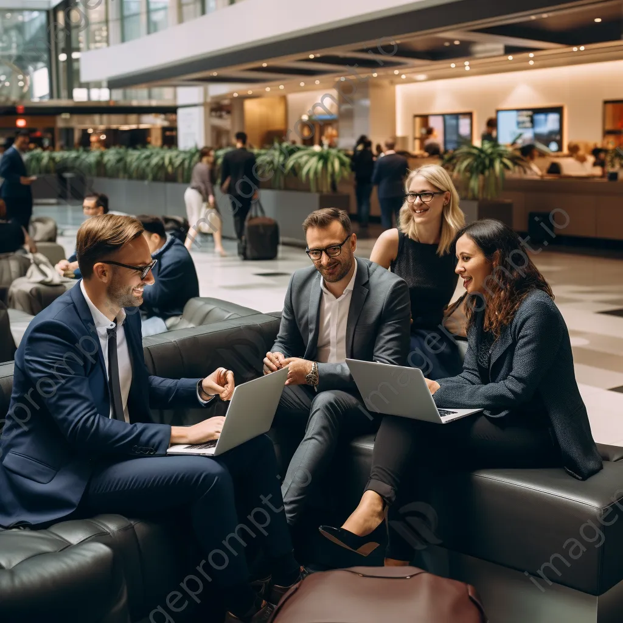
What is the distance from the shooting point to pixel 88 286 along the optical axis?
251 cm

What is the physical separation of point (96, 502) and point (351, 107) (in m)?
20.3

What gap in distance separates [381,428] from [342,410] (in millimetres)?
241

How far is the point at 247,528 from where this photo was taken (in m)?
2.70

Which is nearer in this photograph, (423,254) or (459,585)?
(459,585)

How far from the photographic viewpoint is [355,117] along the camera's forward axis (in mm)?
21688

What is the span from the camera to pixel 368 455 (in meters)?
2.97

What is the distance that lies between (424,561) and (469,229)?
117 centimetres

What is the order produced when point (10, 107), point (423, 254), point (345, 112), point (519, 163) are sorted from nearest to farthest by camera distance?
point (423, 254)
point (519, 163)
point (345, 112)
point (10, 107)

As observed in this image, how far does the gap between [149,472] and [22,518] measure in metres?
0.37

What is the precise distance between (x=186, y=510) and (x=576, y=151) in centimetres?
1443

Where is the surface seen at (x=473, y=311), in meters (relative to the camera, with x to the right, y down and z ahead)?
(0.58, 0.00, 2.99)

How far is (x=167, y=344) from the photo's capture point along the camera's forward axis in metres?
3.37

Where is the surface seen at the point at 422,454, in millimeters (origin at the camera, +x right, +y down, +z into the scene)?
(382, 491, 2863)

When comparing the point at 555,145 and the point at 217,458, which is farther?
the point at 555,145

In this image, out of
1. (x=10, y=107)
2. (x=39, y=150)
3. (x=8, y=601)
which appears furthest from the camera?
(x=10, y=107)

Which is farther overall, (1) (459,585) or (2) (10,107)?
(2) (10,107)

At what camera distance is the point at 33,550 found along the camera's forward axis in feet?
6.88

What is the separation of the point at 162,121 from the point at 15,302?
3102 cm

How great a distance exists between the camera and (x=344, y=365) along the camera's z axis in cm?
328

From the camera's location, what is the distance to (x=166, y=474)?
2.41 meters

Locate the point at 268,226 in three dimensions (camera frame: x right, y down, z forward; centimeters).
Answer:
(-61, -121, 1177)

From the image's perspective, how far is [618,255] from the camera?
11500mm
